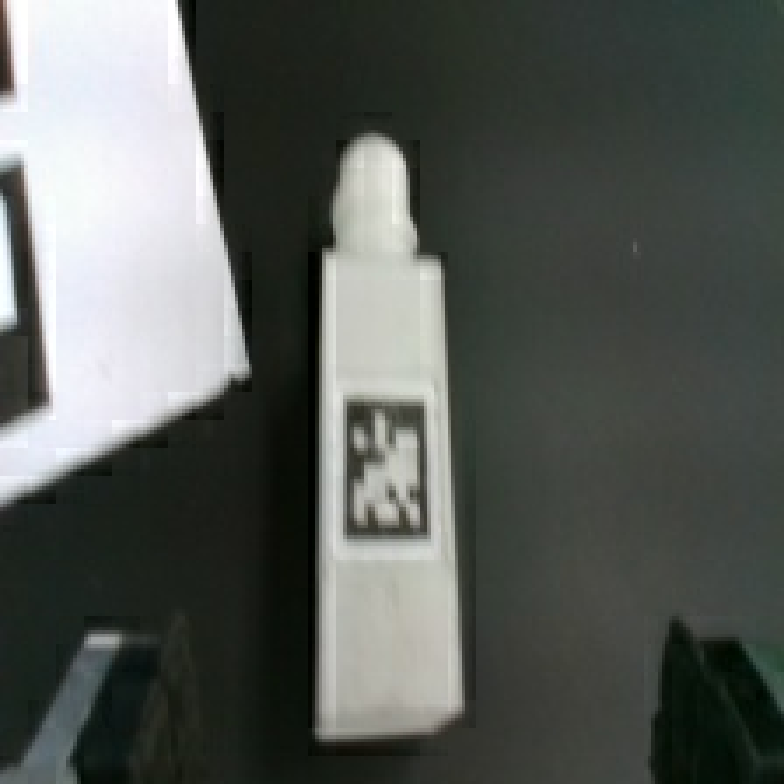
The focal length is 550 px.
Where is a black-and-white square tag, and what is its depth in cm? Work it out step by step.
Position in the image: (386, 439)
Edges: (348, 469), (425, 469)
Apparent span = 425 - 348 = 77 px
True span ≈ 1.8 cm
Depth = focal length × true span / apparent span = 550 × 1.8 / 77 = 12.9 cm
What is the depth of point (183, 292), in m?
0.162
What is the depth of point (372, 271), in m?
0.140
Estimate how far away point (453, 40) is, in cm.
20.2
